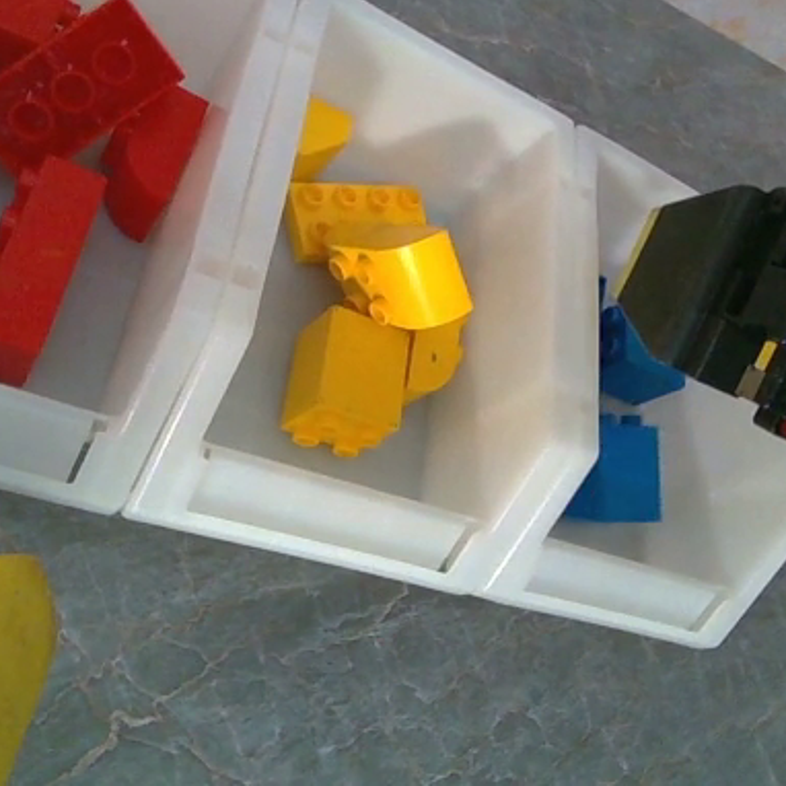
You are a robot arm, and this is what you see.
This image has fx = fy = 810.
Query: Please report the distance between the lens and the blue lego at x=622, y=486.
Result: 32.7cm
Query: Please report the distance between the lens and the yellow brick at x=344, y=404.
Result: 27.1cm
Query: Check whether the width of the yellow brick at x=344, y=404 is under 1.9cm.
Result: no
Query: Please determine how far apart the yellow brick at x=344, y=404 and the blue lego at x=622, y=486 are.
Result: 12.7cm
